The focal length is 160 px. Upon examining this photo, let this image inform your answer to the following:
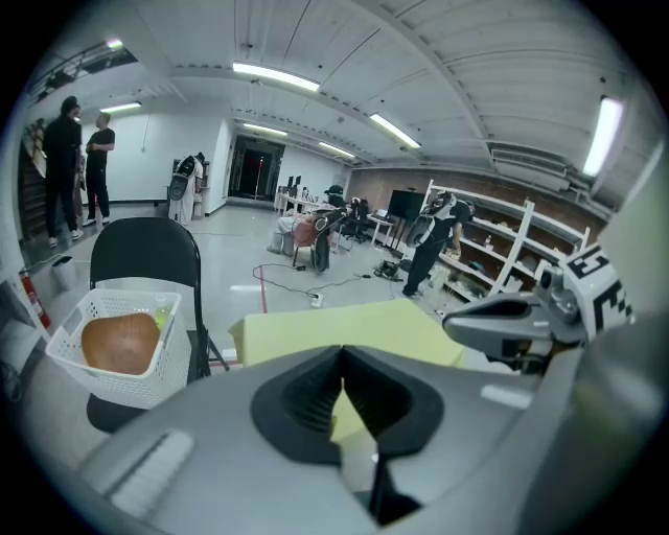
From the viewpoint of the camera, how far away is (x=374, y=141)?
3725 millimetres

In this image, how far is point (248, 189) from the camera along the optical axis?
4771mm

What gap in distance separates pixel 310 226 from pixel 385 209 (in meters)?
3.765

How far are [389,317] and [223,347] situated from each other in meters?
1.013

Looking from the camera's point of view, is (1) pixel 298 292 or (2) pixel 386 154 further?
(2) pixel 386 154

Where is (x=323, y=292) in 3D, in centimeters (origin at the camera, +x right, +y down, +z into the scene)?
(-18.1, 26.9, 165.1)

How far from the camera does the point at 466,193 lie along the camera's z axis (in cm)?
233.2

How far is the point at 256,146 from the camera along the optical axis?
13.881ft

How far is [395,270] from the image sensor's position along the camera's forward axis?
261.9cm

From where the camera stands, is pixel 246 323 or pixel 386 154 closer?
pixel 246 323

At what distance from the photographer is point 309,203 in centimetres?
310.8

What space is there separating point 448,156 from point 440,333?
14.224ft

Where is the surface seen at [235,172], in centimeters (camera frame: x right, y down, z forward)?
(-362.0, -325.1, 438.7)

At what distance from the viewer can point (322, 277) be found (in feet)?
6.337

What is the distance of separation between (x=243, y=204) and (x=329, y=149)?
3561mm

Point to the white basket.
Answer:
[130,389]

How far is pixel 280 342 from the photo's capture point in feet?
1.653

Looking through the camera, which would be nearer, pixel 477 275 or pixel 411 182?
pixel 477 275
